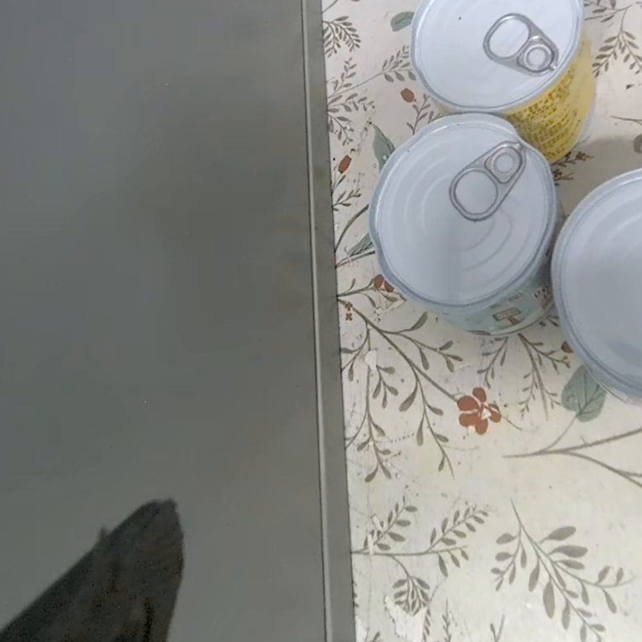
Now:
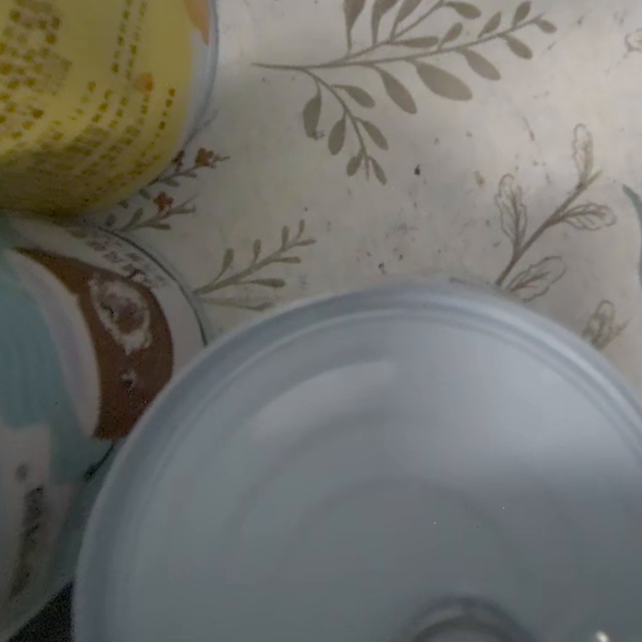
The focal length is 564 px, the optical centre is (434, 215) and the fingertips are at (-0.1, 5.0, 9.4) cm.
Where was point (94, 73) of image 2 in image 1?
[570, 101]
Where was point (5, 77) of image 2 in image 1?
[557, 92]
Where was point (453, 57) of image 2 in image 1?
out of view
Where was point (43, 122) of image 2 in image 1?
[553, 113]
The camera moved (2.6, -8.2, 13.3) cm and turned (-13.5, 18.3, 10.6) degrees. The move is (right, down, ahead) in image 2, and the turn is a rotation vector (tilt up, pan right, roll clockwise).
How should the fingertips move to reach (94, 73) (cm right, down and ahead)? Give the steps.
In image 1: (570, 101)
Lens distortion: small
Without the rotation = (570, 101) rotated by (13.5, -18.3, -10.6) degrees = (353, -52)
Shift in x = 353 − 94 = 259 px
Pixels from centre = 353 − 434 = -81 px
Depth = (focal length × move right − pixels from centre × move ahead) ÷ shift = (564 × 2.6 − (-81) × 13.3) ÷ 259 = (1466.4 − (-1077.3)) ÷ 259 = 2543.7 ÷ 259 = 9.8 cm
Right of the camera ≈ -5.9 cm
Down from the camera ≈ -2.3 cm
From the fingertips = (right, down, depth) − fingertips = (-5.9, -2.3, 9.8) − (-0.1, 5.0, 9.4) = (-5.8, -7.3, 0.4) cm
Would the fingertips close on that exact spot? no
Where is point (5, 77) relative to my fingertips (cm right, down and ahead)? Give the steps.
In image 1: (557, 92)
Lens distortion: small
Without the rotation = (557, 92) rotated by (13.5, -18.3, -10.6) degrees = (338, -61)
Shift in x = 338 − 5 = 333 px
Pixels from centre = 338 − 434 = -96 px
Depth = (focal length × move right − pixels from centre × move ahead) ÷ shift = (564 × 2.6 − (-96) × 13.3) ÷ 333 = (1466.4 − (-1276.8)) ÷ 333 = 2743.2 ÷ 333 = 8.2 cm
Right of the camera = (x − centre x) × depth ÷ focal length = (5 − 434) × 8.2 ÷ 564 = -6.2 cm
Down from the camera = (y − centre y) × depth ÷ focal length = (77 − 215) × 8.2 ÷ 564 = -2.0 cm
From the fingertips = (right, down, depth) − fingertips = (-6.2, -2.0, 8.2) − (-0.1, 5.0, 9.4) = (-6.1, -7.0, -1.2) cm
Would the fingertips close on that exact spot? no
